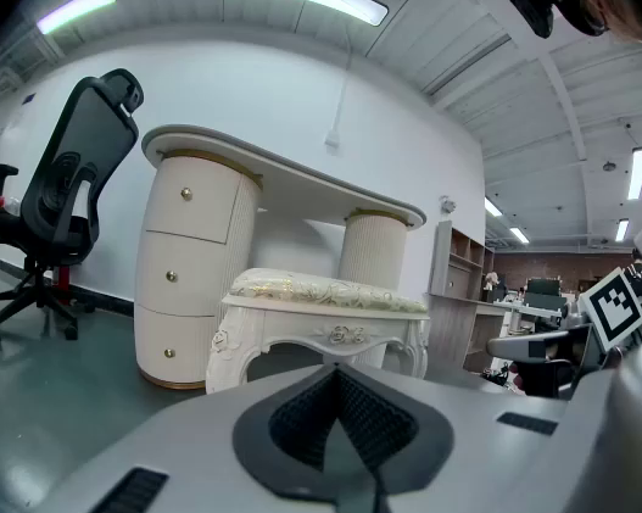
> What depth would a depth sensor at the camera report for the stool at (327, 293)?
9.0 inches
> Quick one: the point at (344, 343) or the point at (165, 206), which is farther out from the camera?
The point at (165, 206)
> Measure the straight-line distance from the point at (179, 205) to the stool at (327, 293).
17.9 inches
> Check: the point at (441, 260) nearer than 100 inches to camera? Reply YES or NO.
YES
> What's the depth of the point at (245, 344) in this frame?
7.6 inches
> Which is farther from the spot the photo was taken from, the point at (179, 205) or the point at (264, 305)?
The point at (179, 205)
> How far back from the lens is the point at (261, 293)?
8.1 inches
